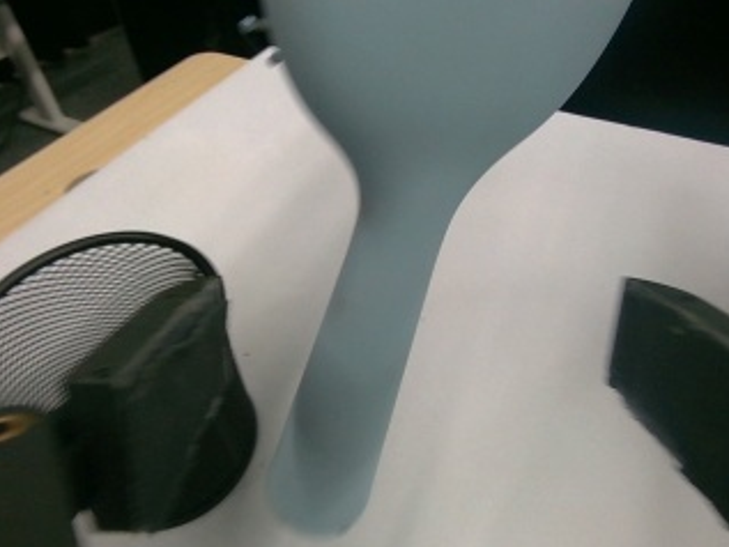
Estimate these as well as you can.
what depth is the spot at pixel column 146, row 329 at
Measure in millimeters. 74 mm
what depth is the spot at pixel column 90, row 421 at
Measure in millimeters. 61 mm
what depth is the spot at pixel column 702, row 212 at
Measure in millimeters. 361 mm
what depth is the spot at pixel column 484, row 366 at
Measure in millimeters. 278 mm
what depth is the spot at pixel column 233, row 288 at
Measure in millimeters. 315 mm
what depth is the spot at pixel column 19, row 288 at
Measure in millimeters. 188 mm
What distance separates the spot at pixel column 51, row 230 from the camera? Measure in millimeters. 348 mm
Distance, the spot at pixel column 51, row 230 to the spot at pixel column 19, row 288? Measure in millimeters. 186 mm
